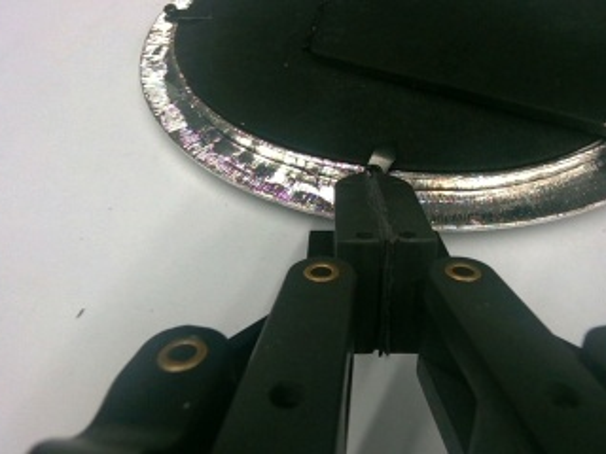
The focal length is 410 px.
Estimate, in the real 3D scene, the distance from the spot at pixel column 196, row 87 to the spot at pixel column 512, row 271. 108 millimeters
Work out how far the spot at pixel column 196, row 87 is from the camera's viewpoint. 132 millimeters
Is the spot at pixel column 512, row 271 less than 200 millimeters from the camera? yep
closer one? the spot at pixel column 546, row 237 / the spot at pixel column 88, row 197 the spot at pixel column 546, row 237
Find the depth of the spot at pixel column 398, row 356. 95 millimeters
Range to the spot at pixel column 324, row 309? 64 millimeters
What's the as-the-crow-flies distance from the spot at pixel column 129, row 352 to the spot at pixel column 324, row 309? 67 millimeters
